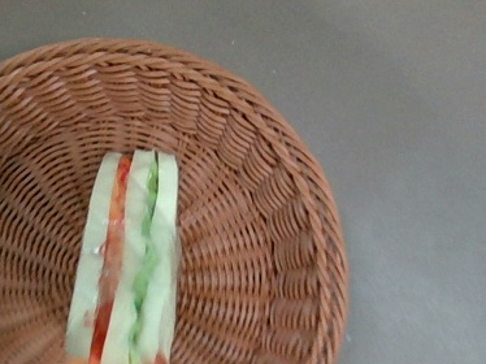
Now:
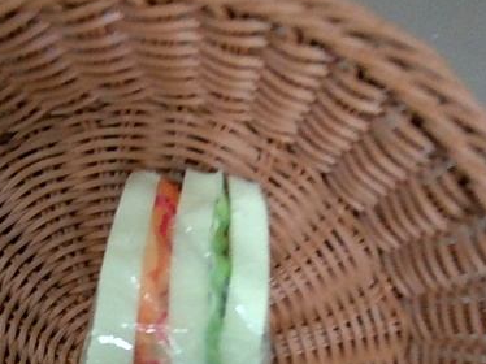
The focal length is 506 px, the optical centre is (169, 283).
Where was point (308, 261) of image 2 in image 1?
[209, 200]
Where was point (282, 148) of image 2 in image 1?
[191, 137]
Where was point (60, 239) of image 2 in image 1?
[67, 196]
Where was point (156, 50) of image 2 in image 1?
[115, 87]
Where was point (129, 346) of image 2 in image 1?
[104, 229]
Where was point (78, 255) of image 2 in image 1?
[78, 204]
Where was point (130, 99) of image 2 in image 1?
[104, 114]
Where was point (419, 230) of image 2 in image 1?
[262, 176]
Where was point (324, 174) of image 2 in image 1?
[215, 151]
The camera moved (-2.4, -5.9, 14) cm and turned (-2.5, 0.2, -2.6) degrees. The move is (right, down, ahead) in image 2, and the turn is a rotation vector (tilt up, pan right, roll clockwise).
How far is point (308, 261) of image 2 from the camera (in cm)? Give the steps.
Match in image 1: (209, 200)
Lens distortion: small
With the camera's turn undone = (209, 200) rotated by (2.5, -0.2, 2.6) degrees = (212, 179)
Disparity in x = 212 - 308 = -96 px
Pixels from centre = 212 - 169 = 43 px
Depth = (focal length × move right - pixels from centre × move ahead) / disparity = (506 × (-2.4) - 43 × 14) / (-96) = (-1214.4 - 602) / (-96) = -1816.4 / (-96) = 18.9 cm
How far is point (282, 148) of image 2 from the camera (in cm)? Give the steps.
Match in image 1: (191, 137)
Lens distortion: small
With the camera's turn undone = (191, 137) rotated by (2.5, -0.2, 2.6) degrees = (197, 114)
Disparity in x = 197 - 282 = -85 px
Pixels from centre = 197 - 169 = 28 px
Depth = (focal length × move right - pixels from centre × move ahead) / disparity = (506 × (-2.4) - 28 × 14) / (-85) = (-1214.4 - 392) / (-85) = -1606.4 / (-85) = 18.9 cm
